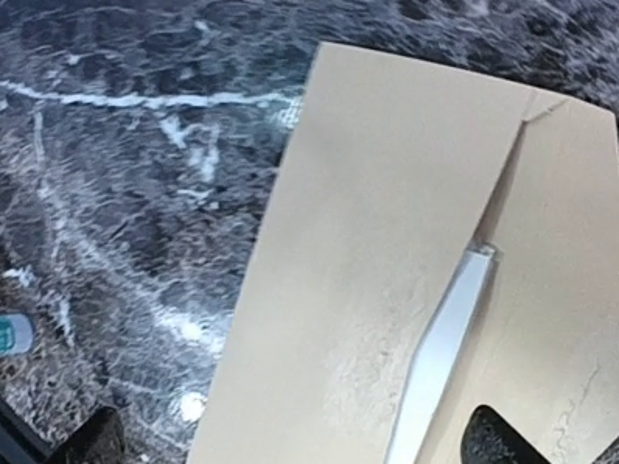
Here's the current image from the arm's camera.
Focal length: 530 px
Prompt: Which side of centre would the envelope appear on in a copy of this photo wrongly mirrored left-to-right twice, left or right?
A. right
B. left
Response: A. right

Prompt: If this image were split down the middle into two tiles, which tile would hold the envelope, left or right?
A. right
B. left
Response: A. right

